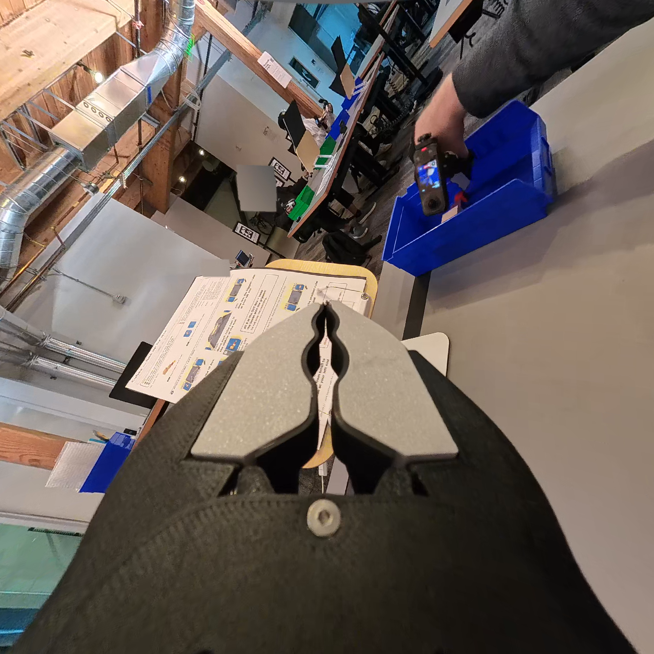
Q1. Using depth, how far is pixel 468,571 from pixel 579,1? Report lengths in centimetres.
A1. 51.0 centimetres.

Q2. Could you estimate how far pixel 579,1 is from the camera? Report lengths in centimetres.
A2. 28.6 centimetres.

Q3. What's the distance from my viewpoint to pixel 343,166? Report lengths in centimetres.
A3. 251.1 centimetres.

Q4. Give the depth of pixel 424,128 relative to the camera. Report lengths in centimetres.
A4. 46.6 centimetres.

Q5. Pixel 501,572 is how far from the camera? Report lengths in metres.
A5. 0.043 metres.

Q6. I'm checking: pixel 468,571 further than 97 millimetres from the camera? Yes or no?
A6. No.

